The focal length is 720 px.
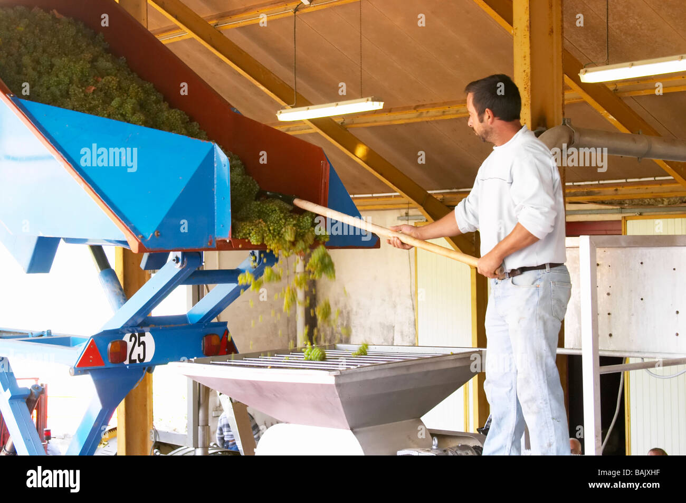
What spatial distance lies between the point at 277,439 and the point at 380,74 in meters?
7.23

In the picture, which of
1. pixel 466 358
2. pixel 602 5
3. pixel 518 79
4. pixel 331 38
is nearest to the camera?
pixel 466 358

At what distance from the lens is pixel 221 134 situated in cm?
445

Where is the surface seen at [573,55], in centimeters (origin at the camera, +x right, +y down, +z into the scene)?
(265, -225, 825)

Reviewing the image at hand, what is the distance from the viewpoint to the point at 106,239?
3.20m

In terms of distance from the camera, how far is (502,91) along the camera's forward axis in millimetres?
3270

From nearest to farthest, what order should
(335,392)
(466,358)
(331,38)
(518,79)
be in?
(335,392) → (466,358) → (518,79) → (331,38)

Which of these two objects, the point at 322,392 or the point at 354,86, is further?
the point at 354,86

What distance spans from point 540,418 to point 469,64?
22.1ft

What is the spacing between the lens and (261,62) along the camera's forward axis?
10.7 meters

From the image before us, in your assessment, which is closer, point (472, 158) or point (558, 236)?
point (558, 236)

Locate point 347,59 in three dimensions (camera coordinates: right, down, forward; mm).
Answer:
(61, -2606, 9773)

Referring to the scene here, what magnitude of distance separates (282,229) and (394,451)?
1.28 meters

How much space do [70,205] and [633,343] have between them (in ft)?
9.59

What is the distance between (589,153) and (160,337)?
806 cm

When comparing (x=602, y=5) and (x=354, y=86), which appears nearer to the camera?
(x=602, y=5)

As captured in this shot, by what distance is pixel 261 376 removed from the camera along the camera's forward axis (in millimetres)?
3061

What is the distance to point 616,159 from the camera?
32.3 ft

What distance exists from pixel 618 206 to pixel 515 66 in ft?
20.4

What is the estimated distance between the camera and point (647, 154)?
6938mm

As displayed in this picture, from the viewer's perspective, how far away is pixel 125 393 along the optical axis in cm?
385

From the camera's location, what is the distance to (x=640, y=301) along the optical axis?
3773 mm

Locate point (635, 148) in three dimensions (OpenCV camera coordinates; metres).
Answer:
(2.74, -0.97, 6.75)
